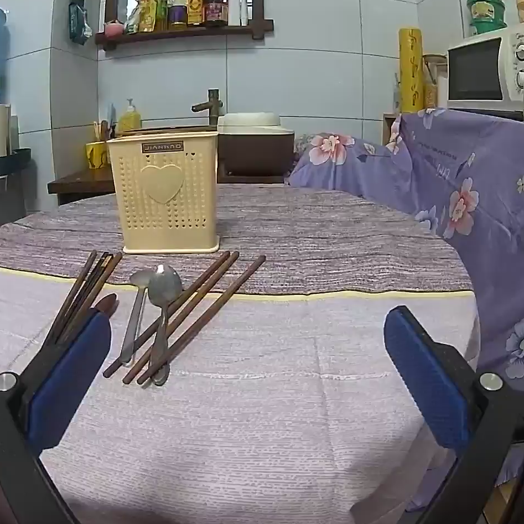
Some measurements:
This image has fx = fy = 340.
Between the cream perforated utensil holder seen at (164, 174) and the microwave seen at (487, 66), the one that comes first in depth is the cream perforated utensil holder.
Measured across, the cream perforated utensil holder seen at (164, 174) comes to 13.3 centimetres.
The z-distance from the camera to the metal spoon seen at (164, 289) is 32.7 centimetres.
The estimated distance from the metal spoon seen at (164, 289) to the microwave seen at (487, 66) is 103.0 centimetres.
